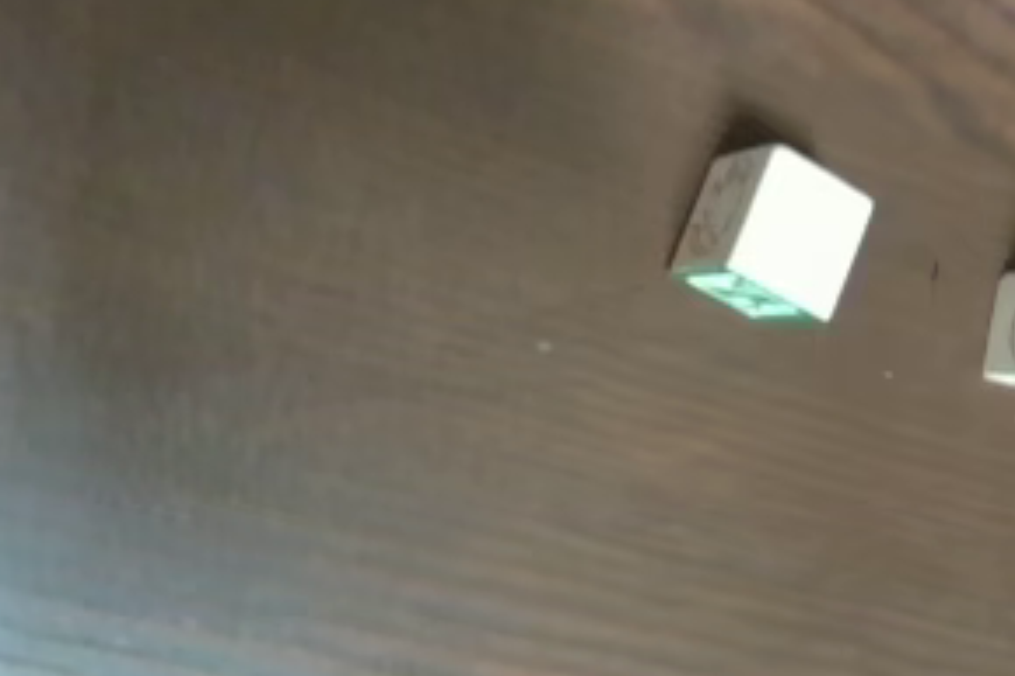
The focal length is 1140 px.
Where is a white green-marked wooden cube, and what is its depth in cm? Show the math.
Location: (778, 222)
Endpoints: (699, 203), (848, 265)
Apparent size = sqrt((848 - 699)^2 + (265 - 203)^2) = 161 px
Actual size ≈ 3.7 cm
Depth = focal length * actual size / apparent size = 1140 * 3.7 / 161 = 26.2 cm
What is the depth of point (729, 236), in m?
0.254
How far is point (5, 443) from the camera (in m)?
0.225
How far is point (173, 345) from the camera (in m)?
0.235
